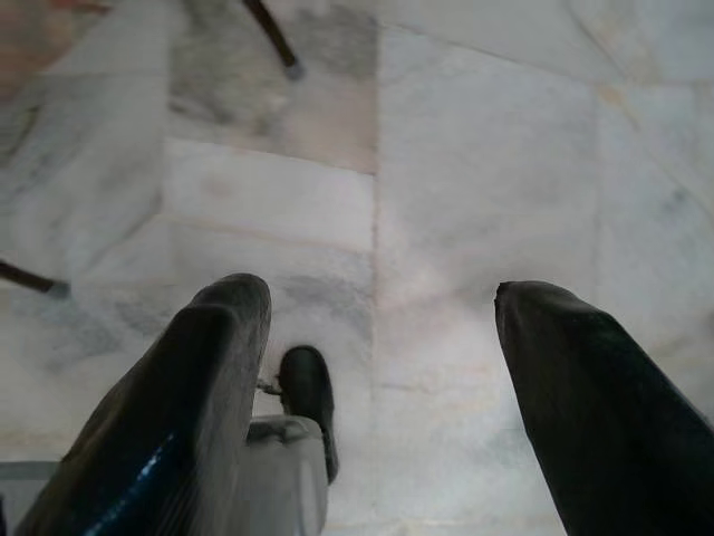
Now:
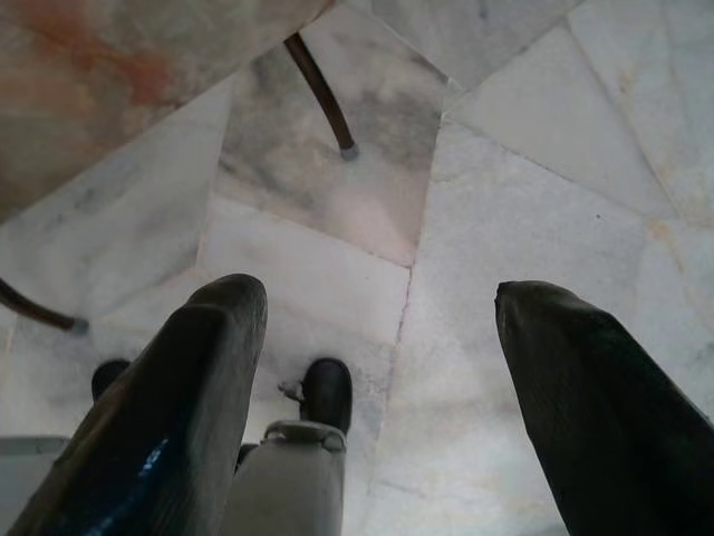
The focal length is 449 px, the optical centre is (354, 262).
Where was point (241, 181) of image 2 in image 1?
[193, 120]
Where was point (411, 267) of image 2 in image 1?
[374, 173]
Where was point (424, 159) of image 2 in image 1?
[369, 65]
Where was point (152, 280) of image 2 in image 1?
[123, 233]
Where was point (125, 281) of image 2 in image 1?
[97, 239]
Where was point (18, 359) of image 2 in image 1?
[5, 334]
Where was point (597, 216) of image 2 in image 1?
[547, 91]
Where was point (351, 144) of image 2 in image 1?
[296, 63]
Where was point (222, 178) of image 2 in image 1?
[175, 120]
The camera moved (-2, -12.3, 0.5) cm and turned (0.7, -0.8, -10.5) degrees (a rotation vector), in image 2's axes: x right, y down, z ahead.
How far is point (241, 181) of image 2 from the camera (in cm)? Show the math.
Match in image 1: (193, 120)
Lens distortion: small
Without the rotation = (193, 120) rotated by (-0.7, 0.8, 10.5) degrees = (228, 100)
Shift in y = 100 - 181 = -81 px
Pixels from centre = 100 - 262 = -162 px
Depth = (focal length × move down - pixels from centre × move ahead) / shift = (449 × (-12.3) - (-162) × 0.5) / (-81) = (-5522.7 - (-81)) / (-81) = -5441.7 / (-81) = 67.2 cm
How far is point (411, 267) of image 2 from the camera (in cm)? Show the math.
Match in image 1: (374, 173)
Lens distortion: small
Without the rotation = (374, 173) rotated by (-0.7, 0.8, 10.5) degrees = (396, 184)
Shift in y = 184 - 267 = -83 px
Pixels from centre = 184 - 262 = -78 px
Depth = (focal length × move down - pixels from centre × move ahead) / shift = (449 × (-12.3) - (-78) × 0.5) / (-83) = (-5522.7 - (-39)) / (-83) = -5483.7 / (-83) = 66.1 cm
